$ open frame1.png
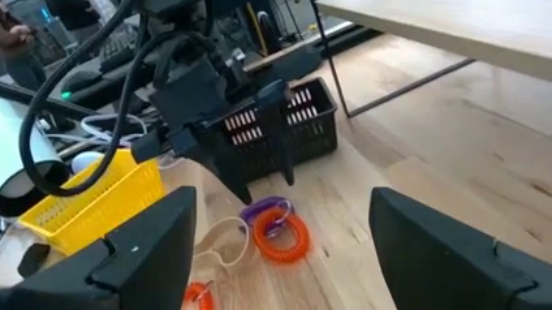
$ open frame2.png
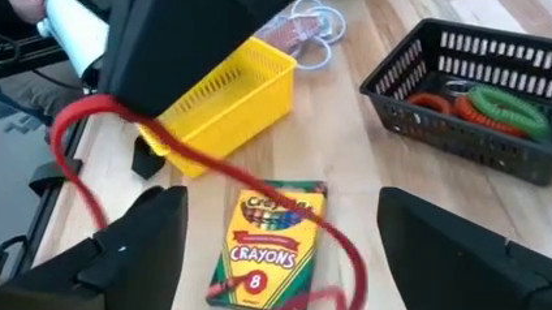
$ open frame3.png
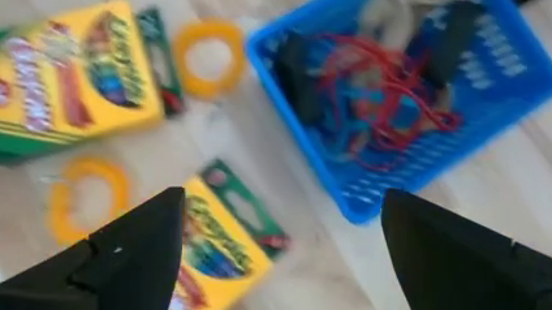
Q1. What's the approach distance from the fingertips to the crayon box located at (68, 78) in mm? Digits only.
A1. 133

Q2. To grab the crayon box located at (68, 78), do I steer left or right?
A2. left

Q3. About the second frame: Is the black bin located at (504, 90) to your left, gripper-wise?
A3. no

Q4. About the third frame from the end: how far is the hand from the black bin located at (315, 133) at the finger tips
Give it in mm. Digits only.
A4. 353

